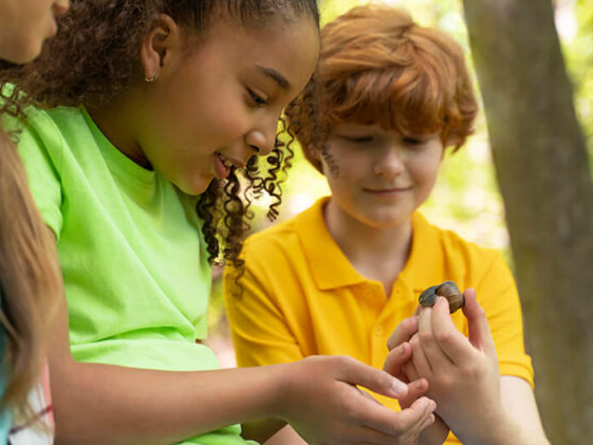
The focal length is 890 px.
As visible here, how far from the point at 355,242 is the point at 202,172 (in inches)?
29.4

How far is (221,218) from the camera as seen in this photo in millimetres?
2162

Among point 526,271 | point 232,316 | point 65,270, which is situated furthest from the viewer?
point 526,271

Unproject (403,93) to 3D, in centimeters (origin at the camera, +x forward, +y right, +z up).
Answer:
(232, 28, 33)

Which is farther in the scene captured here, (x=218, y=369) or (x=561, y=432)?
(x=561, y=432)

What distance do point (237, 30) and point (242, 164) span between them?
0.91 ft

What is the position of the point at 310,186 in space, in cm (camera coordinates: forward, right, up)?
(1162, 18, 47)

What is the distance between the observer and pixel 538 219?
4.20 metres

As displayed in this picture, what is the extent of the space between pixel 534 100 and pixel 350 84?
2088mm

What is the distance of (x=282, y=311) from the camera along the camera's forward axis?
2329 millimetres

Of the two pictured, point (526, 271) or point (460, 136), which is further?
point (526, 271)

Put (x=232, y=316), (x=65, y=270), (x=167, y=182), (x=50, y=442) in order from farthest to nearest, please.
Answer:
(x=232, y=316) → (x=167, y=182) → (x=65, y=270) → (x=50, y=442)

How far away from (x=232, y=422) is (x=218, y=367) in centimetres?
24

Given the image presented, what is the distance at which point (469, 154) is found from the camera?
14249mm

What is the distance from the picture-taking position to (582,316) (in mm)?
4142

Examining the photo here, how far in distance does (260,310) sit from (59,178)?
0.84m

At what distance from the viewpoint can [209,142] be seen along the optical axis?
1796mm

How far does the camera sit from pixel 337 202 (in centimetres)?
246

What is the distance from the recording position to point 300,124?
237 centimetres

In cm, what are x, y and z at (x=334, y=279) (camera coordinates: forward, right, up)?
(239, 10, -15)

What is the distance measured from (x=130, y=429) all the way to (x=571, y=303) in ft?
10.0

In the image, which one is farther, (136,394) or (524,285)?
(524,285)

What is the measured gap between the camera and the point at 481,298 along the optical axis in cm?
240
